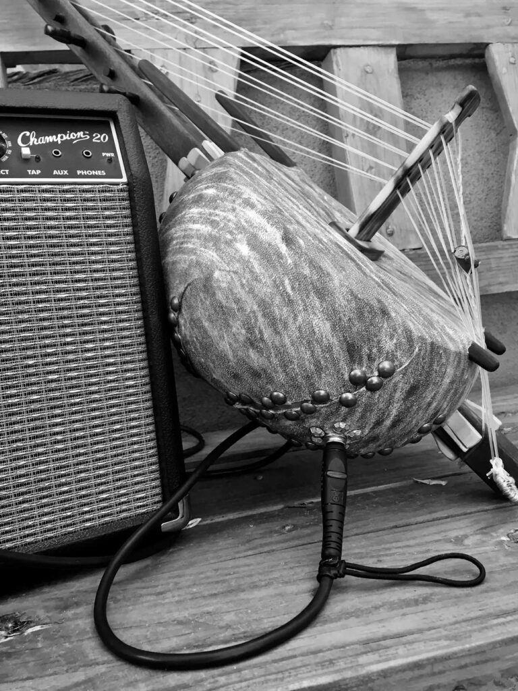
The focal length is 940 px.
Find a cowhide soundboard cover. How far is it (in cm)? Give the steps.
Location: (307, 310)
Edge pixels: (174, 200), (439, 418)
Size in pixels = sqrt((439 - 174)^2 + (418 - 200)^2) = 343 px
Real size ≈ 25.0 cm
Distance = focal length * real size / size in pixels = 940 * 25.0 / 343 = 68.5 cm
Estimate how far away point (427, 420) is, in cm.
70.7
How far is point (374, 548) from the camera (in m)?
0.712
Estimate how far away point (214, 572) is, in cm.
69.6
